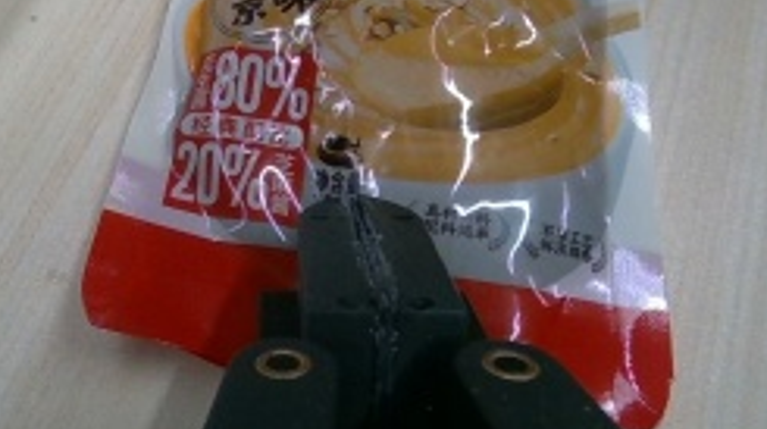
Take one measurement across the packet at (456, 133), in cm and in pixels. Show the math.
Real span ~ 9.7 cm
Edges: (129, 133), (649, 133)
Apparent span = 649 - 129 = 520 px
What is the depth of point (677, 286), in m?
0.12
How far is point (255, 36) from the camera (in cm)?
11.7
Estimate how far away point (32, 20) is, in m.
0.13
